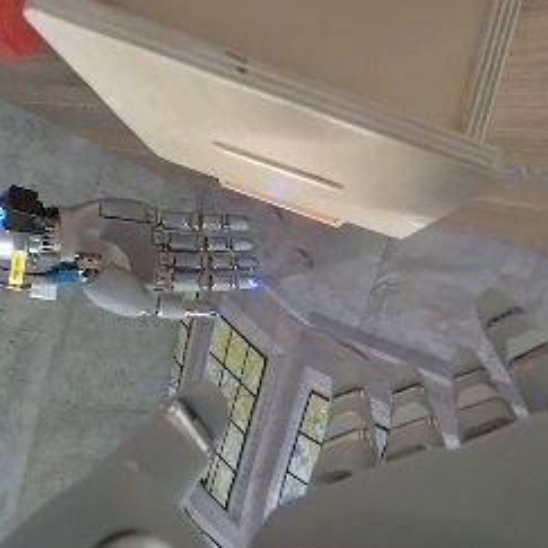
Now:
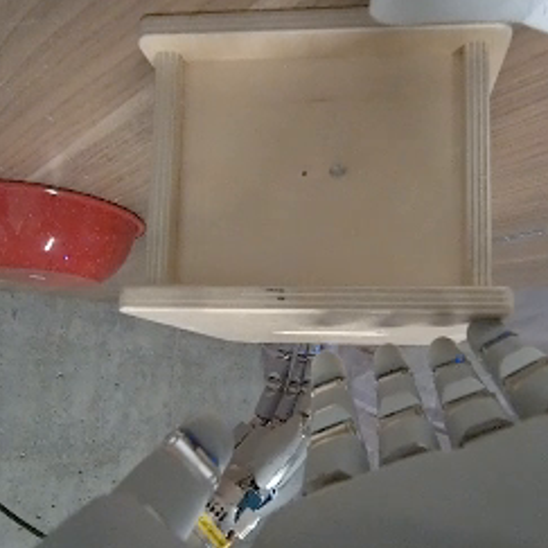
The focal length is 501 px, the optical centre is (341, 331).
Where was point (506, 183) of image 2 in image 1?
[502, 92]
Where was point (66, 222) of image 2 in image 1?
out of view
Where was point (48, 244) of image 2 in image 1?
out of view
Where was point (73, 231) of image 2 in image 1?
out of view
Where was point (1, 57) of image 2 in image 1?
out of view
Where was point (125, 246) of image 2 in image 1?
hidden
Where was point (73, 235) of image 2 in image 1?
out of view
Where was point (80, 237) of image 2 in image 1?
out of view
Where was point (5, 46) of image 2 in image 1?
out of view
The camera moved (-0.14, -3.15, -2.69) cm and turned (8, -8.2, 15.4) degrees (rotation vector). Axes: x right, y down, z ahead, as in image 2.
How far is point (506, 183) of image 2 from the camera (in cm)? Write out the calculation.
Match in image 1: (502, 92)
Lens distortion: small, but non-square pixels can throw off triangulation
Depth ≈ 36.5 cm
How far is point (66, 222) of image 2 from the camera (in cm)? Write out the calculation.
Match in image 1: out of view, so can't triangulate
Depth ≈ 40.7 cm
